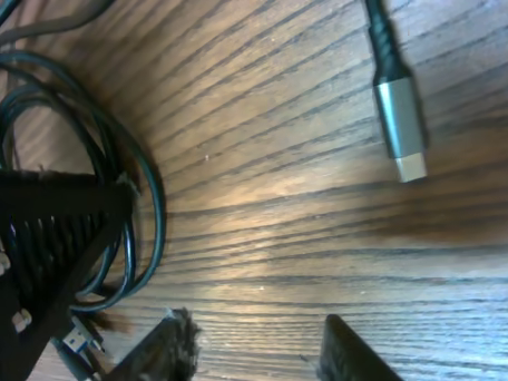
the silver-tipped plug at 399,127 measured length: 1.1 inches
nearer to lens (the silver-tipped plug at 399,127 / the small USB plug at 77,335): The silver-tipped plug
